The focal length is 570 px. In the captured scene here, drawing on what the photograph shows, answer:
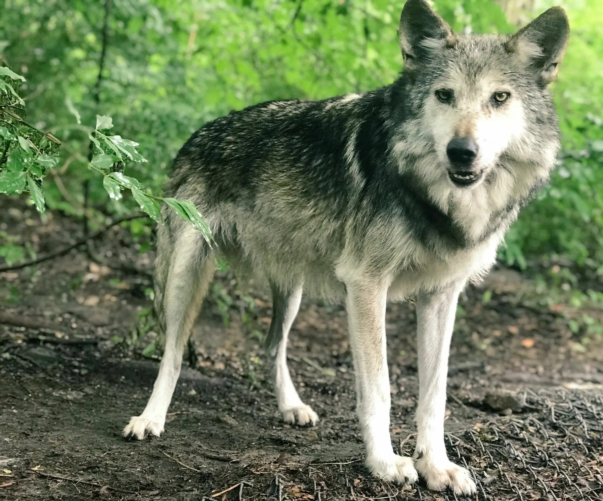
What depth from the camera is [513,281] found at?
7.51 m

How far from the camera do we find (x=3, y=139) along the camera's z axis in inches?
86.4

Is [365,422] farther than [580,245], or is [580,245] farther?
[580,245]

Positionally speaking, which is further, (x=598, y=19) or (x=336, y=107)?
(x=598, y=19)

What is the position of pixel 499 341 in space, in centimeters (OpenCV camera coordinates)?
(215, 99, 620)

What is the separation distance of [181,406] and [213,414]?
245 mm

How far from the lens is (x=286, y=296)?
4145 mm

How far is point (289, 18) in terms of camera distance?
5613 mm

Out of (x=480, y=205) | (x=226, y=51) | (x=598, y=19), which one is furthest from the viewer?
(x=598, y=19)

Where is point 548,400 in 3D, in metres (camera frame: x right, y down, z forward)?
(1.80, 1.10, 4.17)

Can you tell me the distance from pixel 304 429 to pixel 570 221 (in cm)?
565

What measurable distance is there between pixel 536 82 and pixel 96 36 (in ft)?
17.5

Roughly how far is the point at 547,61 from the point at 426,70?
0.59 m

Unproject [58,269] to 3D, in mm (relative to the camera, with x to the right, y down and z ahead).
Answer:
(-2586, 205, 6059)

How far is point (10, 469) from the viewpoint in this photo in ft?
8.51

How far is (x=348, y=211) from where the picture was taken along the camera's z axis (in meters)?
3.11

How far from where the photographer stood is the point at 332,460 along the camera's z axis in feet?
9.71

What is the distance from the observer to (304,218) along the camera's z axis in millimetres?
3369

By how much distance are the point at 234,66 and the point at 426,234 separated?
4074 millimetres

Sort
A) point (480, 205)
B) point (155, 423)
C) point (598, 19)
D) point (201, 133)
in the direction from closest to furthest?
point (480, 205), point (155, 423), point (201, 133), point (598, 19)

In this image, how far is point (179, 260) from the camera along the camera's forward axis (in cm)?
367

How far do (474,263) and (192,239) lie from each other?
5.72 ft

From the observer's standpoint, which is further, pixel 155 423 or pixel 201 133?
pixel 201 133
